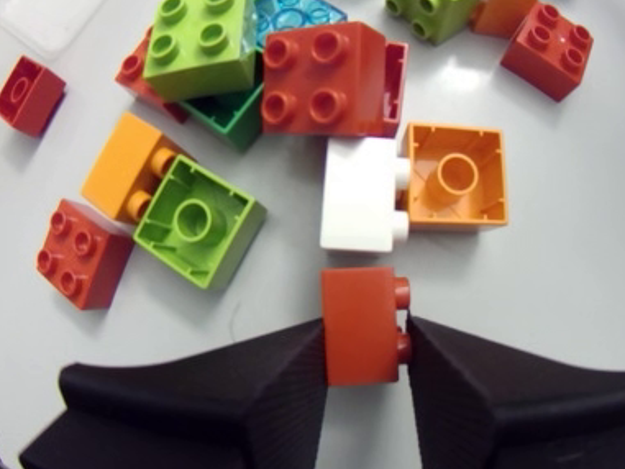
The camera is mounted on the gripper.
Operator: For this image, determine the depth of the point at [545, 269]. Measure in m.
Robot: 0.12m
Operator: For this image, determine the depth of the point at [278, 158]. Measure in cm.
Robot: 13cm
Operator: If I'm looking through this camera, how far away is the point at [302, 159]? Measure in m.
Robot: 0.13m
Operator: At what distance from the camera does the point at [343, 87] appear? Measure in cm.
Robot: 9cm
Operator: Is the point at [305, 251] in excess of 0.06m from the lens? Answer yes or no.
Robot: yes
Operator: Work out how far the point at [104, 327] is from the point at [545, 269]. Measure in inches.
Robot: 7in
